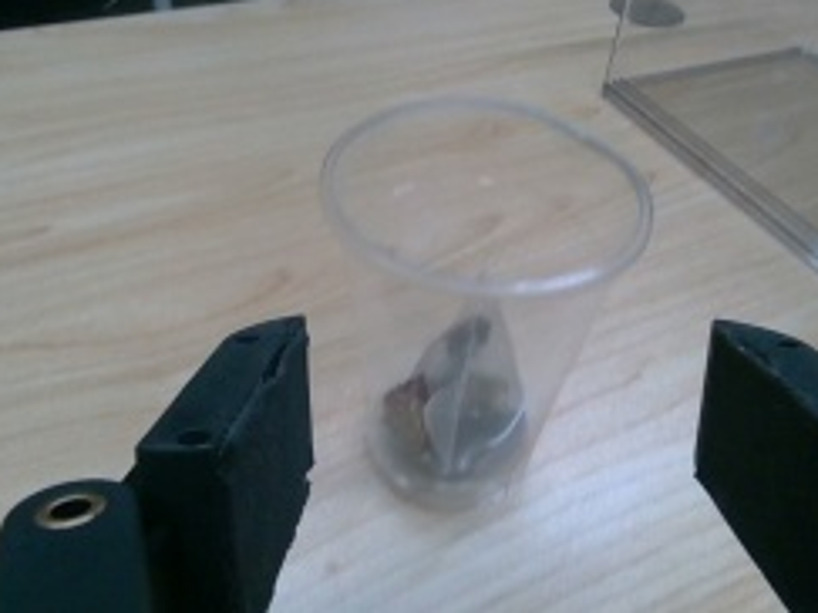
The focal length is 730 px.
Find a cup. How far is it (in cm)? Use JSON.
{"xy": [486, 207], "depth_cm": 19.3}
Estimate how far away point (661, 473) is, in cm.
22.0
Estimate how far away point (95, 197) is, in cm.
28.9
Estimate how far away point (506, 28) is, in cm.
42.9
